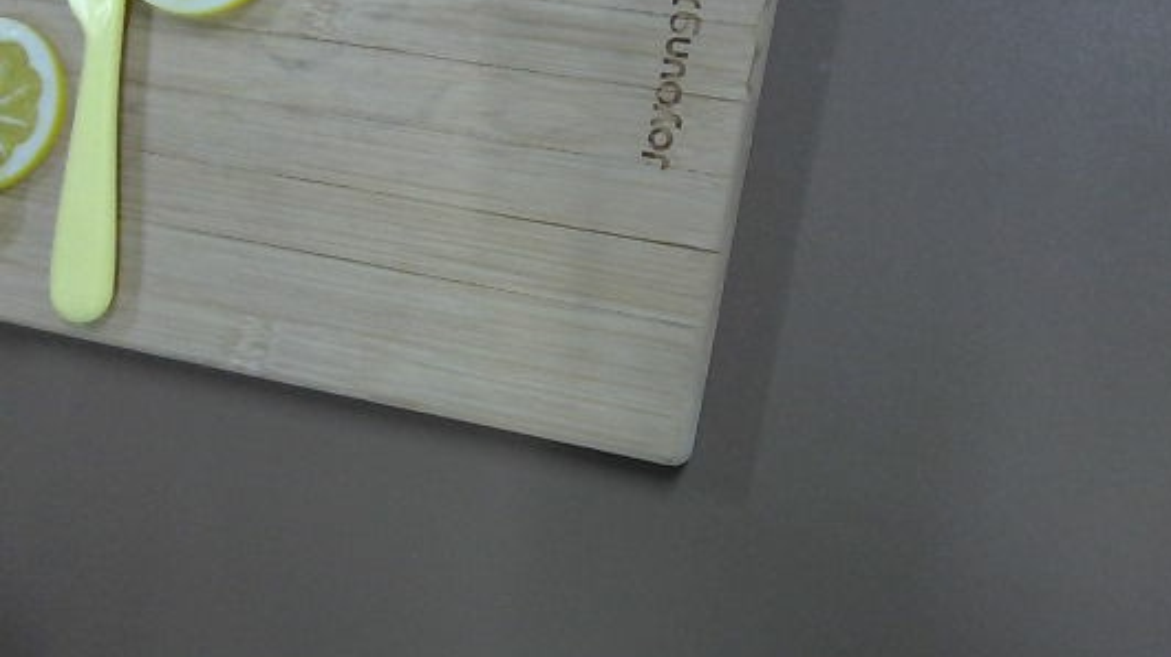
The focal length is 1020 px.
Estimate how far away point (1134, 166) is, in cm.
29.2
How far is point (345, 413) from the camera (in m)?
0.332
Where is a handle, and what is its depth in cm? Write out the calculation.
Pixel: (84, 232)
Edges: (82, 323), (89, 34)
Size in pixels = √((89 - 82)² + (323 - 34)²) = 289 px
Actual size ≈ 9.5 cm
Distance from the camera = focal length × actual size / size in pixels = 1020 × 9.5 / 289 = 33.5 cm
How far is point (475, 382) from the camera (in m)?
0.309
